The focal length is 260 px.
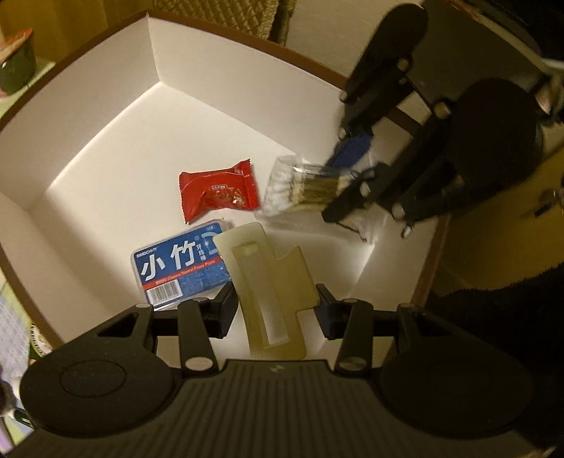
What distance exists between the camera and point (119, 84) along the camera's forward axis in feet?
0.770

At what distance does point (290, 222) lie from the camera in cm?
24.8

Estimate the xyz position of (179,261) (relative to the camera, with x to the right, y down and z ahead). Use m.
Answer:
(-0.074, 0.028, 0.189)

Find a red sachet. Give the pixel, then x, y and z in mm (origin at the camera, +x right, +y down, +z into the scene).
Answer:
[219,192], at (-49, -28, 219)

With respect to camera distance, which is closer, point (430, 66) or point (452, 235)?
point (430, 66)

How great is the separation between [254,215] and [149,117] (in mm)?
178

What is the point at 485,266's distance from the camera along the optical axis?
76.2 cm

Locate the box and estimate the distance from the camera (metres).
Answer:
[106, 116], 0.246 metres

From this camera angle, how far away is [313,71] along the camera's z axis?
17.8 centimetres

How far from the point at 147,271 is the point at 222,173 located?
4.12 inches

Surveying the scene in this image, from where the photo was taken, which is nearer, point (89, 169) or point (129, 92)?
point (89, 169)

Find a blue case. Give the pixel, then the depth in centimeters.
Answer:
[178,266], 18.7 centimeters

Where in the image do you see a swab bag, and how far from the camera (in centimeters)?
(300, 187), 17.1 centimeters

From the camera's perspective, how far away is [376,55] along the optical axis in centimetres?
13.1

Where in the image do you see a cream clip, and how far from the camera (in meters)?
[271, 282], 0.143 meters

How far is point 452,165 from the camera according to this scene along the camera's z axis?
95mm

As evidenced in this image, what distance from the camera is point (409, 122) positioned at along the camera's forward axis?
0.544ft

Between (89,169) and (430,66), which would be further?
(89,169)

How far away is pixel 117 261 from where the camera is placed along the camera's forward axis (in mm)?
208

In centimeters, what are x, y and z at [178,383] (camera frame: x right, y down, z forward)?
(-2.4, 3.8, 5.2)

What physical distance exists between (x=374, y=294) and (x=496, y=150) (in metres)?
0.137

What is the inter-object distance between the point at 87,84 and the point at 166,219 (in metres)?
0.175
